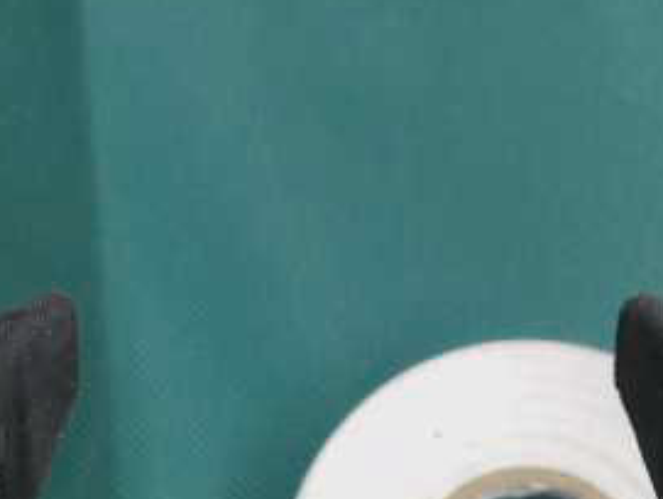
- Estimate how far from the lens the surface at (250, 99) is. [m] No need to be exact.
- 0.28 meters
- need distance the surface at (490, 497) to the surface at (629, 373)
[m] No need to be exact.
- 0.09 meters
- Is the surface at (637, 194) more distant from the camera than 0.17 meters? Return a boolean.
- true
- Is the surface at (556, 192) further away from the camera than the surface at (629, 373)? Return a boolean.
- true
- What is the depth value of the surface at (490, 497)? [m] No need to be exact.
- 0.25 meters
- Checking: how far is the surface at (556, 192) from the surface at (250, 99)? [m] No need to be exact.
- 0.06 meters
- What's the depth of the surface at (544, 299) in this frame? [m] No need to be exact.
- 0.26 meters
- Please report the distance between the lens and the surface at (490, 351). [m] No need to be exact.
- 0.24 meters
